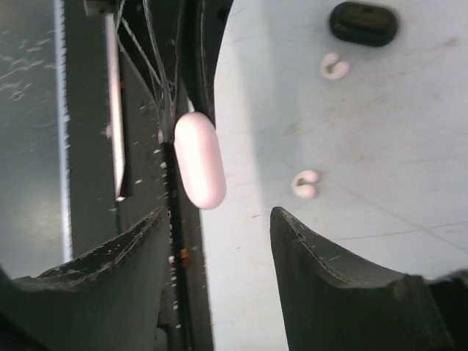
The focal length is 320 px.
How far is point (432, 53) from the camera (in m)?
0.303
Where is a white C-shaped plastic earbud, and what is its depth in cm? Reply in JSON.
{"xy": [306, 184], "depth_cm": 30.5}
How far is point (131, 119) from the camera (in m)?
0.360
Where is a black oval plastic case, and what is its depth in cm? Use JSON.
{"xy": [362, 22], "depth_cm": 29.9}
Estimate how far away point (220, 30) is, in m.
0.175
